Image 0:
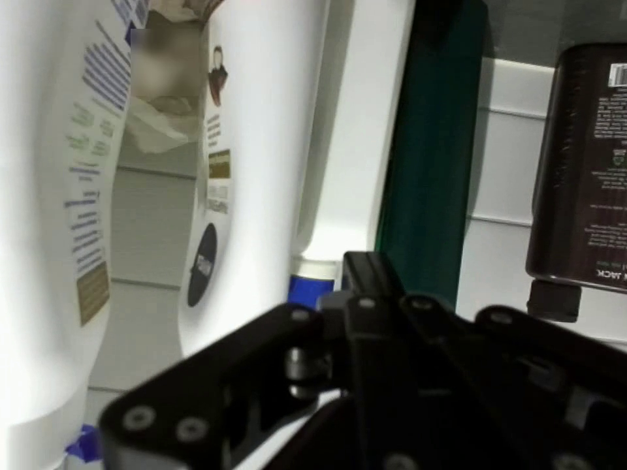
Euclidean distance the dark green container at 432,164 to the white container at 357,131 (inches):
1.8
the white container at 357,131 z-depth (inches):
8.9
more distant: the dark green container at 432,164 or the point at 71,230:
dark green container at 432,164
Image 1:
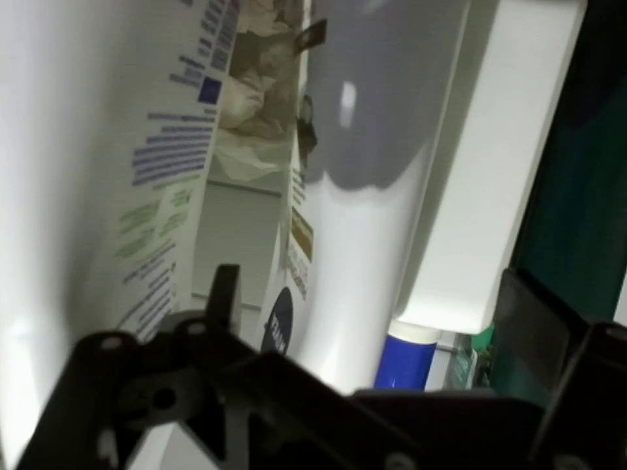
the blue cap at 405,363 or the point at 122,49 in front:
point at 122,49
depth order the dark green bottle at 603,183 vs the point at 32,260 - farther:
dark green bottle at 603,183
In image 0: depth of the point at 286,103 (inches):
6.8
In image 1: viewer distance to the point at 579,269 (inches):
7.9
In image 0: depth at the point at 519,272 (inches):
13.2
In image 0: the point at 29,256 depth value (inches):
5.1
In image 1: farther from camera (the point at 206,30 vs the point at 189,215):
point at 189,215
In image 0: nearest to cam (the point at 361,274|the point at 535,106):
point at 361,274
